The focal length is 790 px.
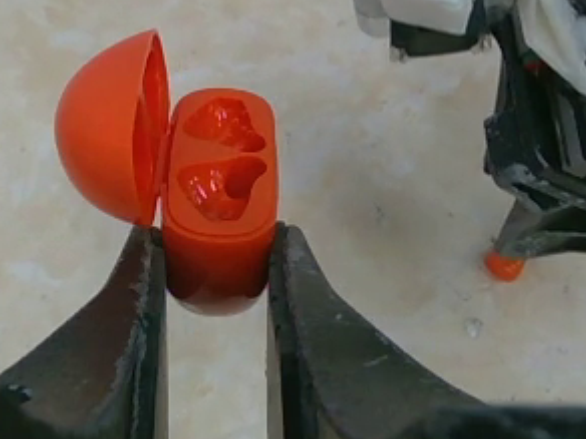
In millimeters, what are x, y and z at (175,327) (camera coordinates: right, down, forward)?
(-53, 48, 353)

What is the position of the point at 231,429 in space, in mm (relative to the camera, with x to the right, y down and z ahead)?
(-26, 88, 337)

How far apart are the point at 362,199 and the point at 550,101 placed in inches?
6.59

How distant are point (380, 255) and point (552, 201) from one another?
0.437ft

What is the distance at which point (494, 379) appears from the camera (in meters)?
0.353

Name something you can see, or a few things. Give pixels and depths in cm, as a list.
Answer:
- orange charging case [215,201]: 13.4 cm
- domed lid [111,129]: 12.5 cm

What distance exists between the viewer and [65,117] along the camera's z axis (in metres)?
0.129

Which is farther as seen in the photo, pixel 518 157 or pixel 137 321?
pixel 518 157

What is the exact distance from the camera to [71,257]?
0.364 meters

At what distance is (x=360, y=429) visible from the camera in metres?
0.066

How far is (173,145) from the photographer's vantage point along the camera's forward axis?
141 millimetres

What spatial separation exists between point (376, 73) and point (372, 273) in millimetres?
113

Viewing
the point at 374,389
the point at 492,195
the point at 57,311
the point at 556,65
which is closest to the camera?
the point at 374,389

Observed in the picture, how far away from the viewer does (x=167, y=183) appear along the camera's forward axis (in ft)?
0.438

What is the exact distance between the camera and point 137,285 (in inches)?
4.54

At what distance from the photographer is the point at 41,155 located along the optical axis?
1.267 ft

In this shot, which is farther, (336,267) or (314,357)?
(336,267)

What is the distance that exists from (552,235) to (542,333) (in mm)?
78
